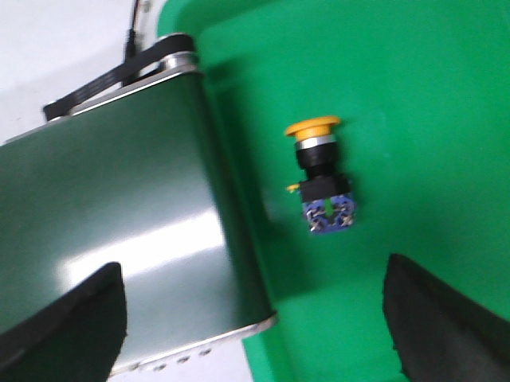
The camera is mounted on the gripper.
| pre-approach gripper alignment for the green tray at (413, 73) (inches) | right: 4, up: 2 |
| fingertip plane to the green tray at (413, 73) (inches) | 8 |
